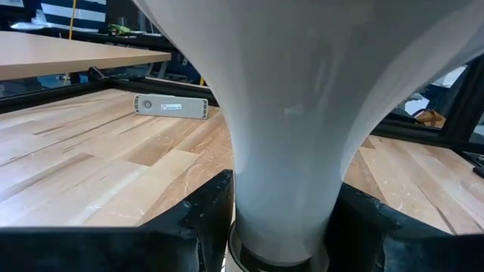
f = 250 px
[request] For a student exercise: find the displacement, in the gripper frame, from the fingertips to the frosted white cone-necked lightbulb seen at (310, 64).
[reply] right by 0 cm, up by 5 cm and back by 4 cm
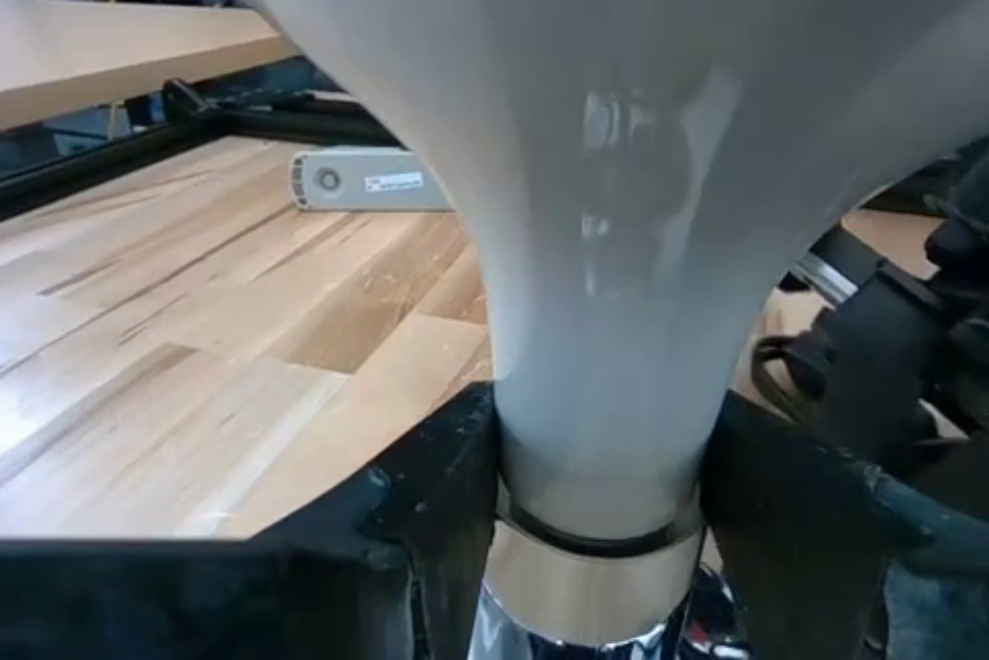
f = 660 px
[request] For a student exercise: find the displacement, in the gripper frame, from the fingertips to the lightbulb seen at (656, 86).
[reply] right by 0 cm, up by 5 cm and back by 4 cm
